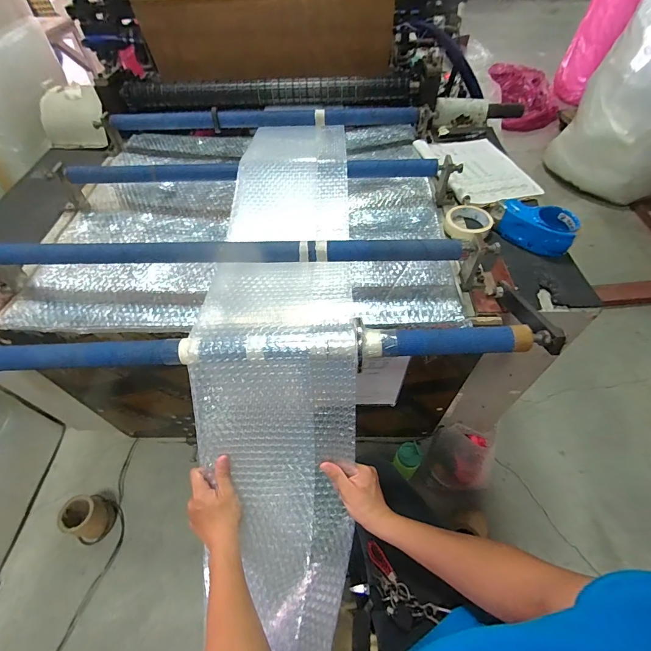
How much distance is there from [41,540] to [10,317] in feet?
2.82

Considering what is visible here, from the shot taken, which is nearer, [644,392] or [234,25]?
[234,25]

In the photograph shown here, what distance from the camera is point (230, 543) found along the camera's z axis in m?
0.45

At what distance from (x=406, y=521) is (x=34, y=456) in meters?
1.29

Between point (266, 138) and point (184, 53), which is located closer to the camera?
point (266, 138)

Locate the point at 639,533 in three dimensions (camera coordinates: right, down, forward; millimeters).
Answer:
(933, 616, 1028)

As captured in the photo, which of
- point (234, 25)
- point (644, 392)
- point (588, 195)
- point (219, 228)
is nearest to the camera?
point (219, 228)

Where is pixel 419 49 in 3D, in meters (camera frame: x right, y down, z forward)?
(0.275, -0.806, 1.012)

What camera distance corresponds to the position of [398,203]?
0.80 metres

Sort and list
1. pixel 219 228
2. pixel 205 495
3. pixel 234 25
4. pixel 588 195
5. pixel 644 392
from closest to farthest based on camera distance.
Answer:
pixel 205 495
pixel 219 228
pixel 234 25
pixel 644 392
pixel 588 195

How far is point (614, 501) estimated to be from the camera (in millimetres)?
1077

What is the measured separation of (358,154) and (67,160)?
2.725 ft

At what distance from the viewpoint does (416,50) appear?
3.323ft

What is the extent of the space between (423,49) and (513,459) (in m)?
1.32

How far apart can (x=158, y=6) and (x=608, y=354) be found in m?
1.89

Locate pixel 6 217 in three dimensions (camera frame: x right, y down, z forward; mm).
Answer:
(-767, -259, 832)

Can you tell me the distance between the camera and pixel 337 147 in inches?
31.38

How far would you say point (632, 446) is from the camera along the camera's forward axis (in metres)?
1.19

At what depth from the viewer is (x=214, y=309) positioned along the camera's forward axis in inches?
20.41

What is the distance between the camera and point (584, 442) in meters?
1.21

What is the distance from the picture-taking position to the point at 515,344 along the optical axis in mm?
456

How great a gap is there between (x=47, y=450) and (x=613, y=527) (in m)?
1.84

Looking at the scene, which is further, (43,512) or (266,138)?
(43,512)
